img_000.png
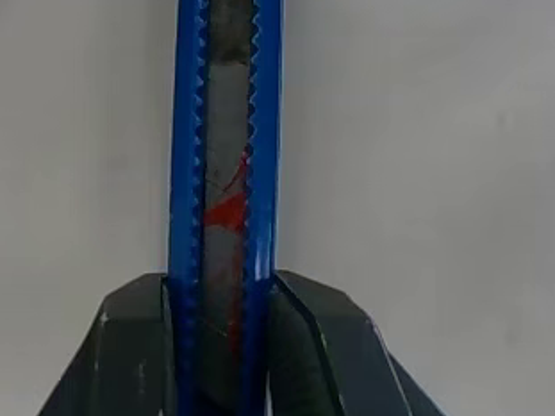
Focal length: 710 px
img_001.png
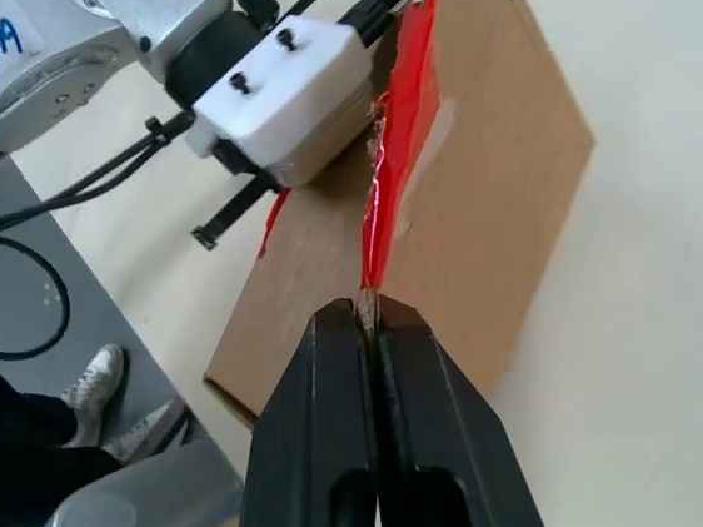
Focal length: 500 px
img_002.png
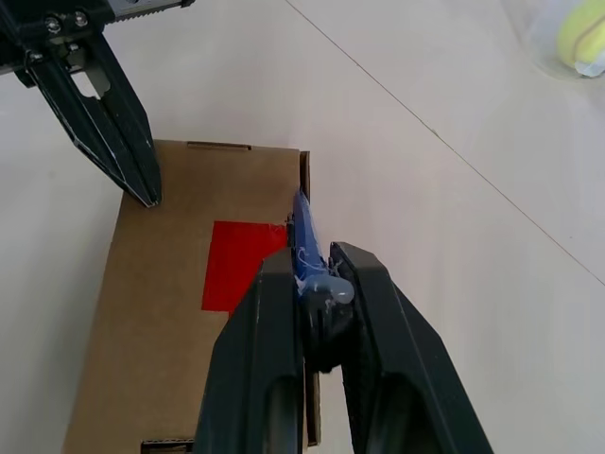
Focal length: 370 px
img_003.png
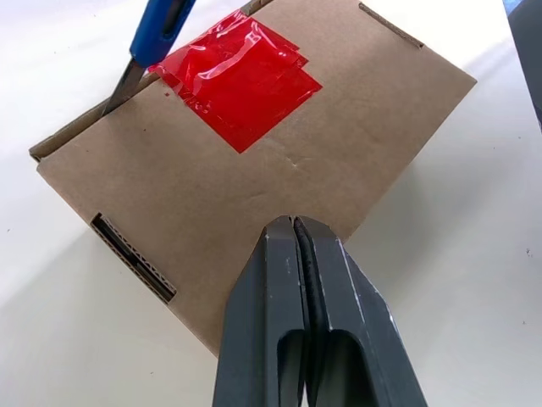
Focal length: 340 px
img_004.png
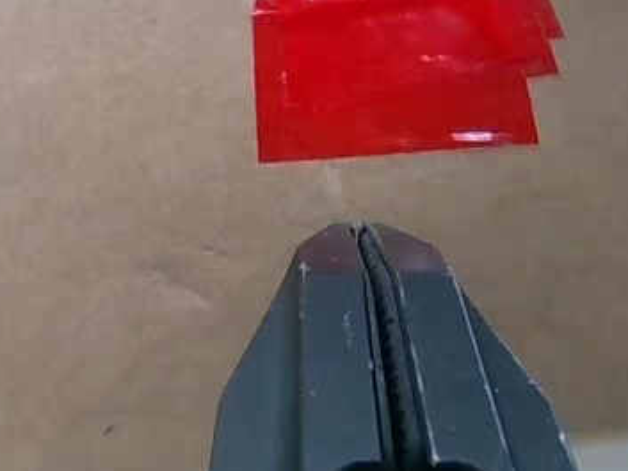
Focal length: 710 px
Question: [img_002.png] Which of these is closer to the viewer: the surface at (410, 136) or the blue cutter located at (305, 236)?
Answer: The blue cutter located at (305, 236) is nearer.

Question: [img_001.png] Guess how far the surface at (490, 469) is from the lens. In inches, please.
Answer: It's about 2.3 inches away.

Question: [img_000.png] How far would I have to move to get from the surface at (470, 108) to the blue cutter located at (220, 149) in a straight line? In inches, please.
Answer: They're about 1.3 inches apart.

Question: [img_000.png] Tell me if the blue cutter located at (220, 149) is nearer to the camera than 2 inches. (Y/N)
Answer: N

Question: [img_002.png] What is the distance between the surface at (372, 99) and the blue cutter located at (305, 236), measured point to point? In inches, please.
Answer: Looks like 10.3 inches.

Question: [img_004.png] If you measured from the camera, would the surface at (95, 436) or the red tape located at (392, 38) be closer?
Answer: The surface at (95, 436) is nearer.

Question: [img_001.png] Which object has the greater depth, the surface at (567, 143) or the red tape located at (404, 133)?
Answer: The surface at (567, 143), I'd say.

